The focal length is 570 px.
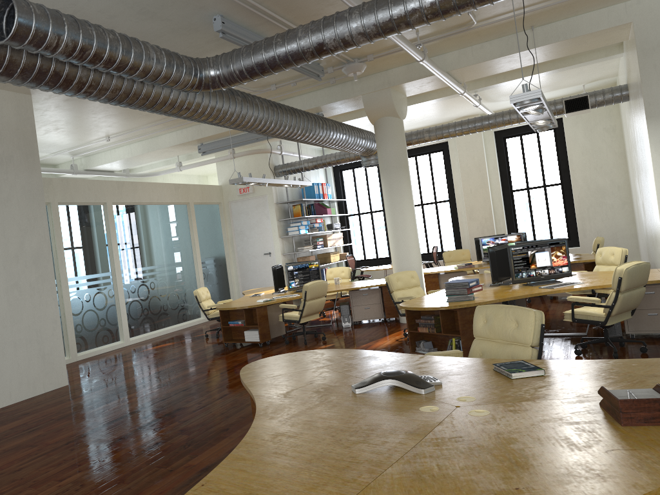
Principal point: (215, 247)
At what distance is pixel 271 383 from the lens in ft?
13.2

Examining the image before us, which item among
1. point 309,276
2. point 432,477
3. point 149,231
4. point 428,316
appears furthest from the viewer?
point 149,231

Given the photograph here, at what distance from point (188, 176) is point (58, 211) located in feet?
29.5

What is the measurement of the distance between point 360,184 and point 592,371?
66.6ft

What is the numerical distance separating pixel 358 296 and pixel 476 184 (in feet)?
22.3

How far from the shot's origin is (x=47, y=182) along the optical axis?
35.2ft

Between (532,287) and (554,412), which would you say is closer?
(554,412)

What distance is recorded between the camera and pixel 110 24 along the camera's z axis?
21.4 ft

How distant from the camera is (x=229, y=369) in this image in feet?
27.1

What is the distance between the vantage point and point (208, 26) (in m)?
6.94

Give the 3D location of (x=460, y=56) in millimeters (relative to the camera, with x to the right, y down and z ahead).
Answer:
(3941, -3078, 9206)

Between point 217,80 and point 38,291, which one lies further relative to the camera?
point 38,291

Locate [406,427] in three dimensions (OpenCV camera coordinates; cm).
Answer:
(93, 88, 279)

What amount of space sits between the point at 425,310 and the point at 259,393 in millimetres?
4370

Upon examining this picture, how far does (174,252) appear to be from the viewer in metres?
13.8

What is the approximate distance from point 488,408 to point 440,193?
21.0m

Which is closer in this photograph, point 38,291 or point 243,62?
point 243,62

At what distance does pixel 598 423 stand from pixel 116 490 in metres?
3.24

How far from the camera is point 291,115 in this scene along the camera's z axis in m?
8.61

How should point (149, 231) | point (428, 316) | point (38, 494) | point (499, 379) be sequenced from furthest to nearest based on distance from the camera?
point (149, 231), point (428, 316), point (38, 494), point (499, 379)

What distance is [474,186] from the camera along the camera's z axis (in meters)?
15.4

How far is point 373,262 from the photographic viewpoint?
57.3 feet

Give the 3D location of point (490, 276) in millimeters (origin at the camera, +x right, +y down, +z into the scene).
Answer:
(4478, 468, 9329)
